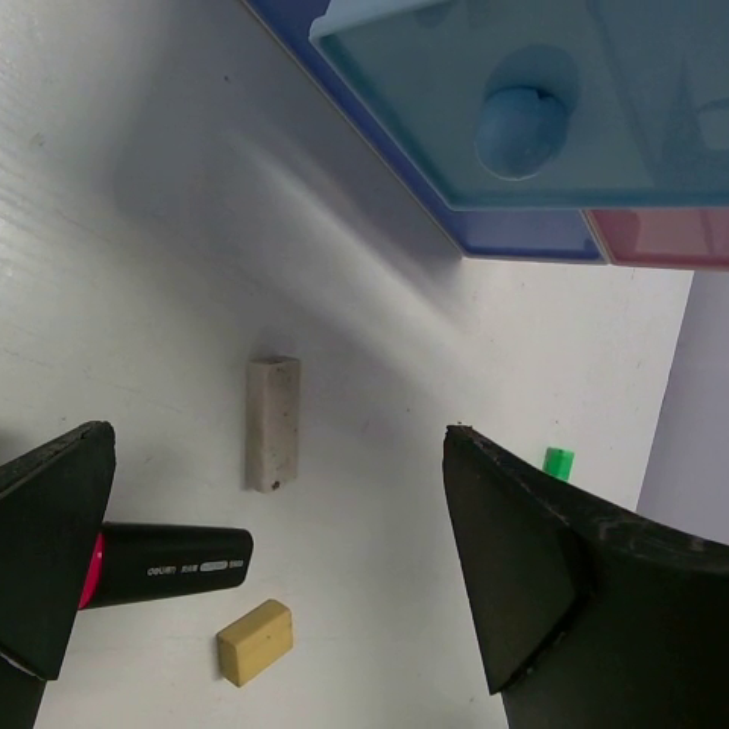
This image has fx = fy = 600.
Q1. Estimate the physical length of the tan eraser from the picture. No need to be exact.
A1. 4 cm

Q2. depth of the tan eraser
No need to be exact.
A2. 25 cm

